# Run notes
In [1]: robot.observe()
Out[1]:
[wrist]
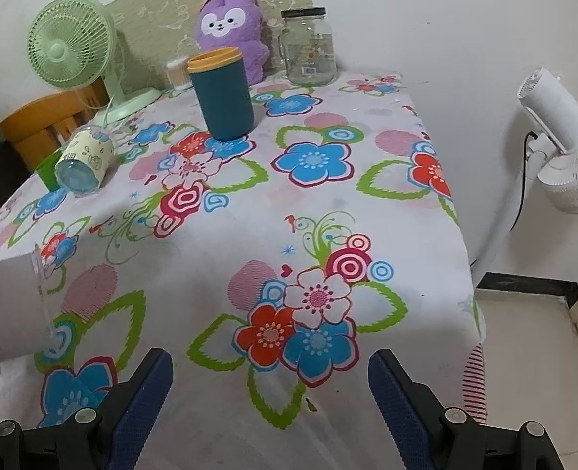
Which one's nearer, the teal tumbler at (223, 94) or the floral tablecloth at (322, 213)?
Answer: Going with the floral tablecloth.
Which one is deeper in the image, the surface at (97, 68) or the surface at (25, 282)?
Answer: The surface at (97, 68), I'd say.
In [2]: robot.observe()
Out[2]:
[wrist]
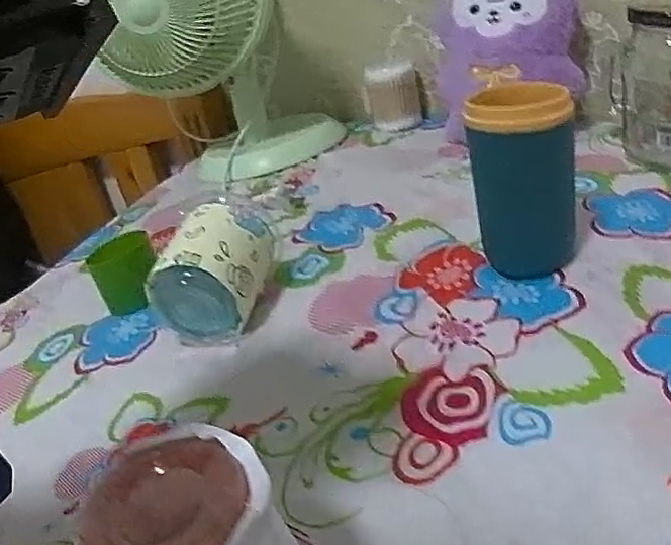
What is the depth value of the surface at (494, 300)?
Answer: Around 0.348 m.
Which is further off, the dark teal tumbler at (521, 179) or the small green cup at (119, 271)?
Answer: The small green cup, it's more distant.
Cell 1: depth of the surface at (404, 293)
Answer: 0.176 m.
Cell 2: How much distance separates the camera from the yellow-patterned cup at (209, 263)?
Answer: It's 0.354 m away.
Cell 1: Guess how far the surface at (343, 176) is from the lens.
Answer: The depth is 0.270 m.
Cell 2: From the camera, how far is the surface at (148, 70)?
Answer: The depth is 0.600 m.
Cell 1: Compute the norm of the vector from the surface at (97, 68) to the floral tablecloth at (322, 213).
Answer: 0.564 m
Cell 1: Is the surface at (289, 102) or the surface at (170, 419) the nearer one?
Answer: The surface at (170, 419) is closer to the camera.
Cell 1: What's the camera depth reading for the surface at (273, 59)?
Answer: That's 0.562 m.
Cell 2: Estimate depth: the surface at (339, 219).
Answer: It's roughly 0.502 m from the lens.
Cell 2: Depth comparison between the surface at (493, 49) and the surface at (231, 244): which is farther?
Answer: The surface at (493, 49), it's more distant.
